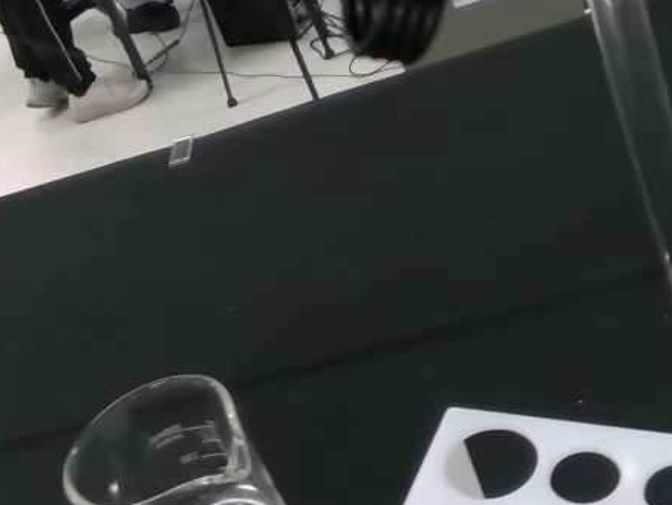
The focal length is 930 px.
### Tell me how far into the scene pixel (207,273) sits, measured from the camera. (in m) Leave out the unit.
0.621

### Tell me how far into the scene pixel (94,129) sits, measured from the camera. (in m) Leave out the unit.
2.946

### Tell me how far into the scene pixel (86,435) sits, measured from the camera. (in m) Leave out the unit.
0.367

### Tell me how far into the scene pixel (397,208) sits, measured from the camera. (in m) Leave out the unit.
0.611

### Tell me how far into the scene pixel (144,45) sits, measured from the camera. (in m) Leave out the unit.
3.388

